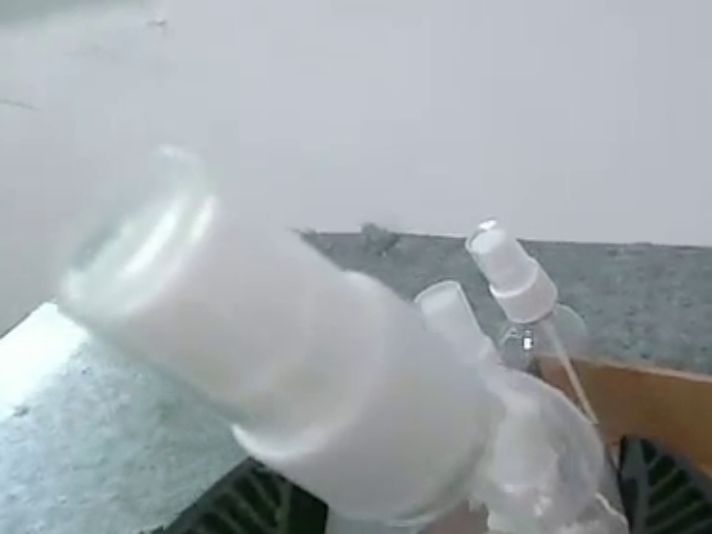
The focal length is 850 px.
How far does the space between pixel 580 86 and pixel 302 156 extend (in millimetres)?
244

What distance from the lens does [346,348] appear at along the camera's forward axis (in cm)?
9.2

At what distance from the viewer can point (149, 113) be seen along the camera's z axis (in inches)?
29.31

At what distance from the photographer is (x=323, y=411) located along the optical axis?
0.093 metres

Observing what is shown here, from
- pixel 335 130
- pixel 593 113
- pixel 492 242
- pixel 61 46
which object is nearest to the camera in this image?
pixel 492 242

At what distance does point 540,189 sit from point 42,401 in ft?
1.214

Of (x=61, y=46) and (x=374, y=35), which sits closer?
(x=374, y=35)

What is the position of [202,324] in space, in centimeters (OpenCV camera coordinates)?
(-1.4, 0.5, 8.3)

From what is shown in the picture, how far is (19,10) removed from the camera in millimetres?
761

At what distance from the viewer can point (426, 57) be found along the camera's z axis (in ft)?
1.820

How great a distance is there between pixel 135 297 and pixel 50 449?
53.1 cm

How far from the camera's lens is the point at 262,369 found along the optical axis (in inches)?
3.46

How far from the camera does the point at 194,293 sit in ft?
0.270

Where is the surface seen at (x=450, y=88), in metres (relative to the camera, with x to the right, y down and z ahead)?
(0.062, -0.117, 0.557)

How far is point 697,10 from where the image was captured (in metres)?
0.437

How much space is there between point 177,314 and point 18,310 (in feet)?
3.552

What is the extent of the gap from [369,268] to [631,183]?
20.2cm

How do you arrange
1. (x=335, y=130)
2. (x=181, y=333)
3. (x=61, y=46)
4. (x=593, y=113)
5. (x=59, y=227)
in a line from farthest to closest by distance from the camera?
(x=59, y=227), (x=61, y=46), (x=335, y=130), (x=593, y=113), (x=181, y=333)

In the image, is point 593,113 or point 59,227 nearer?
point 593,113

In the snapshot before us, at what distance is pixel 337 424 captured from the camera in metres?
0.094

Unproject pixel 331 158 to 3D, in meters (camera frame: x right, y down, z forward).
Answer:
(-0.018, -0.082, 0.656)

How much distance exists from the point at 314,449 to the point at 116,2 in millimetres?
663

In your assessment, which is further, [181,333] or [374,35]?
[374,35]
